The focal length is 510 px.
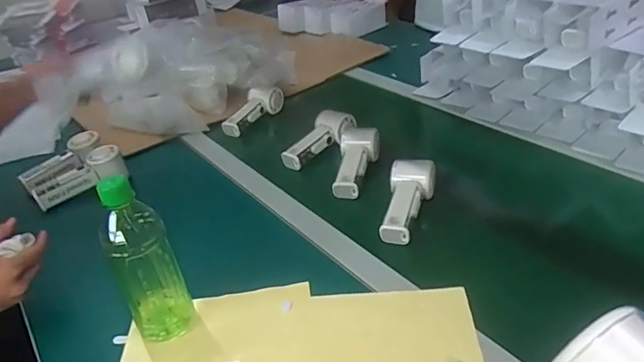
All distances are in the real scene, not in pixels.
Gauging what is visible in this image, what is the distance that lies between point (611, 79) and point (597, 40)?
0.240 ft

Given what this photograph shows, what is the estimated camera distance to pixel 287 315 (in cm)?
59.8

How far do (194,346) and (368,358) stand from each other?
200 millimetres

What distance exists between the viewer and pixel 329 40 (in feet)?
4.89

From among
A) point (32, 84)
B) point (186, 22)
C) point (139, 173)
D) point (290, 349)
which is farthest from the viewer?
point (186, 22)

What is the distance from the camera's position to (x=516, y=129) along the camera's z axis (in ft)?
3.06

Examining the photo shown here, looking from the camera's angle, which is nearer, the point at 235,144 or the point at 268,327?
the point at 268,327

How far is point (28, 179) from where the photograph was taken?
2.943ft

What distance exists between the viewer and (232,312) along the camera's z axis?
618mm

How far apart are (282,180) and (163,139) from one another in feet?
0.88

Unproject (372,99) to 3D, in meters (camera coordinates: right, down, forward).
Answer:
(0.132, -0.213, 1.333)

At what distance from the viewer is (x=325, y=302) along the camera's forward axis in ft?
2.00

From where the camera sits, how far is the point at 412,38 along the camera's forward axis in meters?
1.43

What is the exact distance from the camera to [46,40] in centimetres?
146.1

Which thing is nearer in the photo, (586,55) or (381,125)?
(586,55)

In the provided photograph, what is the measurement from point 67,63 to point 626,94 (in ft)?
2.87

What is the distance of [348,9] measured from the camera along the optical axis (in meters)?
1.46

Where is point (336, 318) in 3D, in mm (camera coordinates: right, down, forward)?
(16, 157, 583)

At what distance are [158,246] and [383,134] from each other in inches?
39.92

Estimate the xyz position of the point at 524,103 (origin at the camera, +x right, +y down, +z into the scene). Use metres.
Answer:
(0.380, -0.145, 0.958)

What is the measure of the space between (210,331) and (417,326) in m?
0.24

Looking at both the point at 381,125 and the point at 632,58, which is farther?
the point at 381,125

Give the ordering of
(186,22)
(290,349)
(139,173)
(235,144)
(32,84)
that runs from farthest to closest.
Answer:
(186,22)
(235,144)
(139,173)
(32,84)
(290,349)
